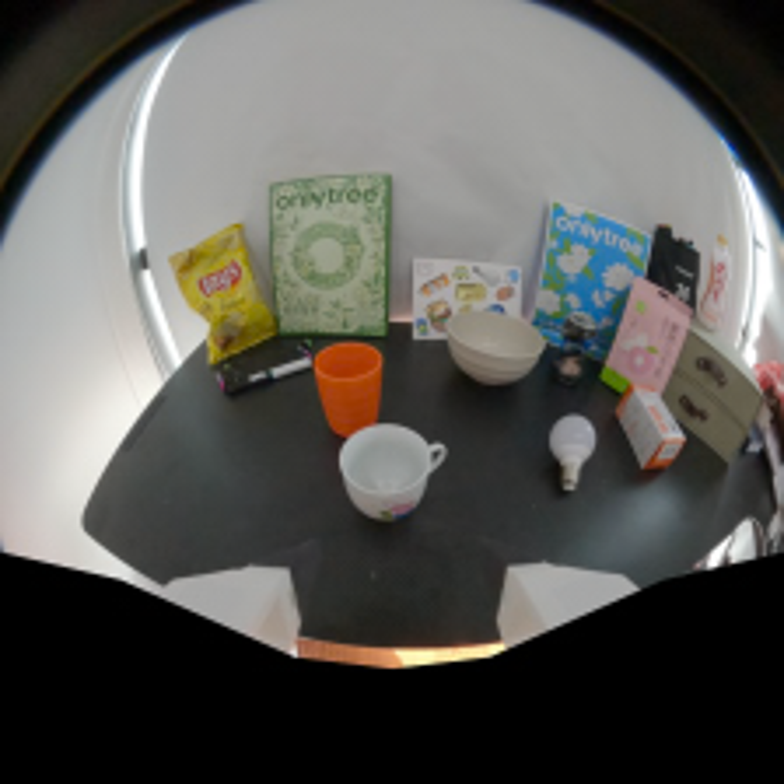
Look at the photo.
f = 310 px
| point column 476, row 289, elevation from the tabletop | 0.093 m |
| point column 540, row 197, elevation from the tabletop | 0.286 m |
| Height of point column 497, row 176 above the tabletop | 0.310 m |
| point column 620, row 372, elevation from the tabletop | 0.034 m |
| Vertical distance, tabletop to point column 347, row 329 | 0.018 m |
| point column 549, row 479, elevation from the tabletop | 0.000 m |
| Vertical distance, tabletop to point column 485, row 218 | 0.225 m |
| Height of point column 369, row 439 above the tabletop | 0.057 m |
